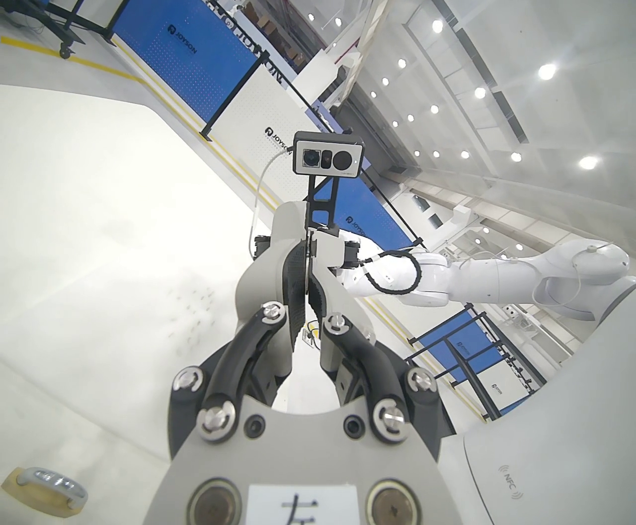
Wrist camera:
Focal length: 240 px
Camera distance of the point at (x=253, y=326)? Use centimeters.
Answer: 8.5 cm
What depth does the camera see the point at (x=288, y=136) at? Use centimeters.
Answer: 258.5 cm
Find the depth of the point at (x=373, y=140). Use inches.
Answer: 243.2 in
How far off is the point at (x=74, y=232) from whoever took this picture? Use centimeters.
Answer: 25.1 cm
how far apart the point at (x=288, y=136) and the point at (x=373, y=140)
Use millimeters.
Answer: 4469 mm
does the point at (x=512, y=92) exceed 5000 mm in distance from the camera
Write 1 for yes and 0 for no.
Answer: 0
